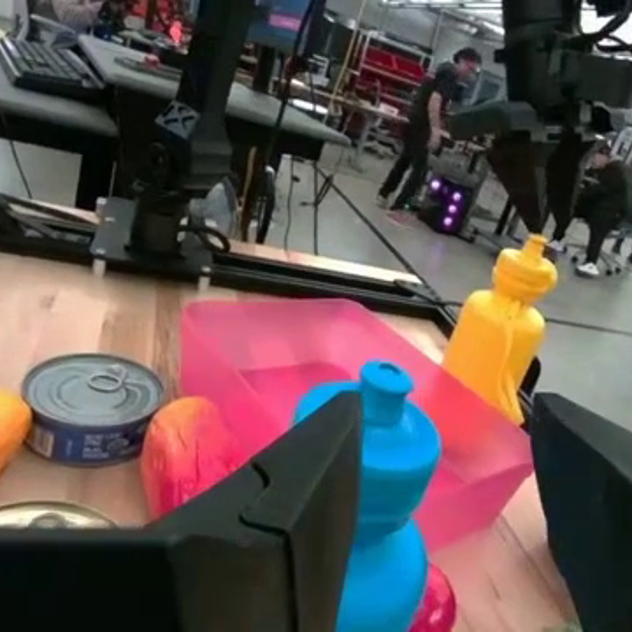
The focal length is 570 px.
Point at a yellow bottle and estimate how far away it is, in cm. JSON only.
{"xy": [501, 327], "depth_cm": 45.9}
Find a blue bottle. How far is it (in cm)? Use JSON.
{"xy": [387, 569], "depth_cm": 17.5}
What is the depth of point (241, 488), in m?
0.067
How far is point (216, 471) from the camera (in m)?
0.323
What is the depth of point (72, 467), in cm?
35.5
